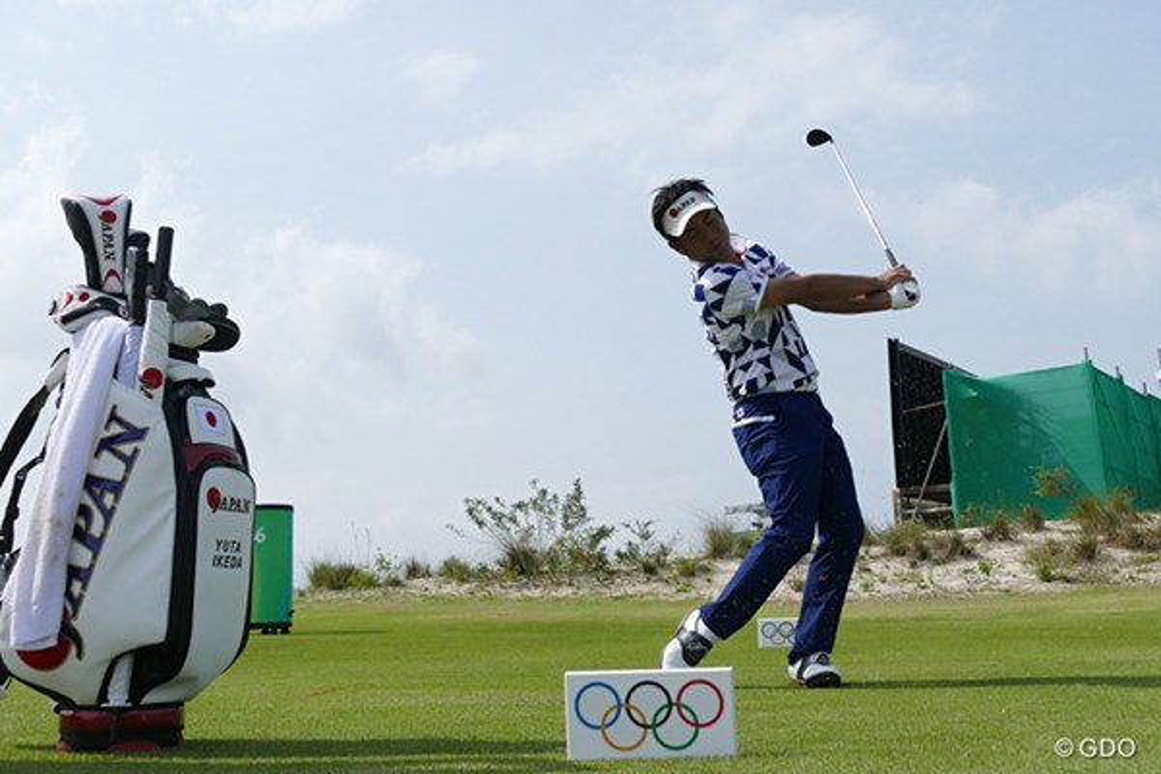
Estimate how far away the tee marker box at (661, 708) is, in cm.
302.7
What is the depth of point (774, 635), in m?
6.109
